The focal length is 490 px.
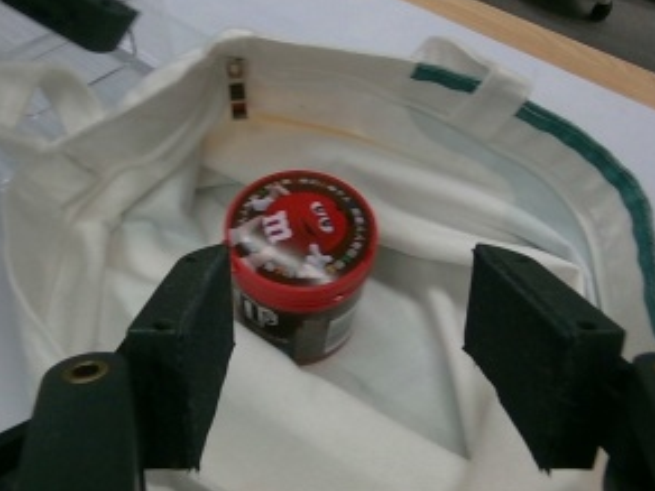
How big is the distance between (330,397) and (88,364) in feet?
0.464

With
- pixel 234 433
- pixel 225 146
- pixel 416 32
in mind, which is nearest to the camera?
pixel 234 433

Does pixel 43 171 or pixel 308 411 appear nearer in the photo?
pixel 308 411

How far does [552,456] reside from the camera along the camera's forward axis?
0.075 metres

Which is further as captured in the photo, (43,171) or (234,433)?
(43,171)

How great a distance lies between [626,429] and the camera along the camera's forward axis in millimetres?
68

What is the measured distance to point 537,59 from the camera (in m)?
0.424

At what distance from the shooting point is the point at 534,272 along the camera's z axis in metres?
0.089

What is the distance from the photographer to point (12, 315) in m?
0.245

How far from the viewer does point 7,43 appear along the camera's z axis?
1.229 feet

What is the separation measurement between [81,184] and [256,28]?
251 millimetres

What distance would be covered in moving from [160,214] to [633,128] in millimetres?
351

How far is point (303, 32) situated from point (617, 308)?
1.082ft

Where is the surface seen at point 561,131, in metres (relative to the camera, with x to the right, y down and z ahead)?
(0.110, -0.054, 0.232)

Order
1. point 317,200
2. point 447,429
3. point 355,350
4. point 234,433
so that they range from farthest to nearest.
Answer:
point 355,350
point 447,429
point 317,200
point 234,433

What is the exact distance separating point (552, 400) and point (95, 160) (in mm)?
219

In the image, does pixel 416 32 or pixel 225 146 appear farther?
pixel 416 32

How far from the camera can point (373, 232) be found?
20.4 cm

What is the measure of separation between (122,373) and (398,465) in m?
0.148

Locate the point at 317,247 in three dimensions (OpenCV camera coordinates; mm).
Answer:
(-4, 1, 194)

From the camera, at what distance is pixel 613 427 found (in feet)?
0.235

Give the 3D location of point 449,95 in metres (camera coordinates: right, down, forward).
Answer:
(0.062, -0.077, 0.250)

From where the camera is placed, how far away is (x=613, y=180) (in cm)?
23.3
